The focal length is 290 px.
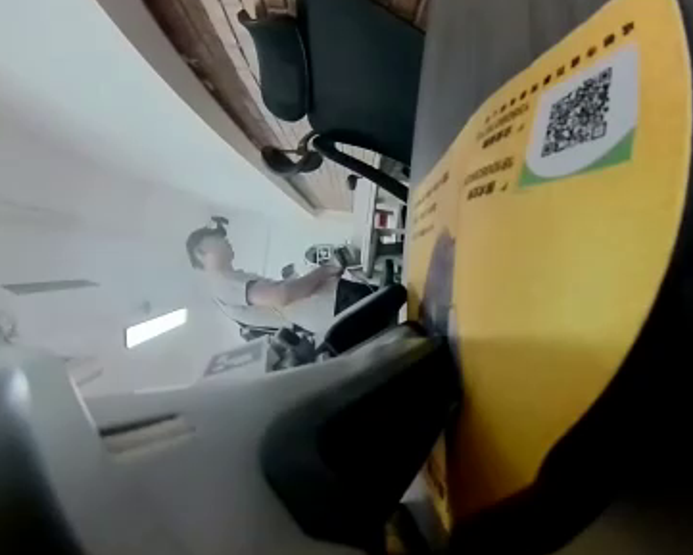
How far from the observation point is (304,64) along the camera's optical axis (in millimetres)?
597

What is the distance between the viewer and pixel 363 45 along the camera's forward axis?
18.14 inches

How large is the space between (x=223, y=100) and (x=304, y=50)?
27.83 inches

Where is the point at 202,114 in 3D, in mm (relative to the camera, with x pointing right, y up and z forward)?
(-561, 542, 973)

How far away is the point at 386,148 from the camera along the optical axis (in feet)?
2.567

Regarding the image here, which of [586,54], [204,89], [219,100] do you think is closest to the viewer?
[586,54]

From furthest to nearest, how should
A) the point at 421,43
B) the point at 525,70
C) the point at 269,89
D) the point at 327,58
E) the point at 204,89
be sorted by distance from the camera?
the point at 204,89 > the point at 269,89 > the point at 327,58 > the point at 421,43 > the point at 525,70

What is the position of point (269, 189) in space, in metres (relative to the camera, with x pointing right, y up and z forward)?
(-0.626, 0.661, 2.307)

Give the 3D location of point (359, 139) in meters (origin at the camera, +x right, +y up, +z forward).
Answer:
(0.021, 0.399, 0.802)

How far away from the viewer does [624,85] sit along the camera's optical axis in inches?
1.50

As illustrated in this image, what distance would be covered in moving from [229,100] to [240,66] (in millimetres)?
311

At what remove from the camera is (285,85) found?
0.666 meters

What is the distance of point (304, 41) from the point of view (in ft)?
1.732

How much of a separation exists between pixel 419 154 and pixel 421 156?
0.054 feet

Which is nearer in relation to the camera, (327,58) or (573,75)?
(573,75)

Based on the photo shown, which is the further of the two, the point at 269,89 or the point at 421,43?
the point at 269,89

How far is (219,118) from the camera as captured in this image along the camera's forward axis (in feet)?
3.613

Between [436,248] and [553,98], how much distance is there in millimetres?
131

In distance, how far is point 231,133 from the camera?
4.077ft

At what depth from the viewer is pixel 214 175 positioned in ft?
6.655

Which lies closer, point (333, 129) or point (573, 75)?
point (573, 75)

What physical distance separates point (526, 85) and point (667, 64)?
70 millimetres

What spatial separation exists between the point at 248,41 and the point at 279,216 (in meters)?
3.467
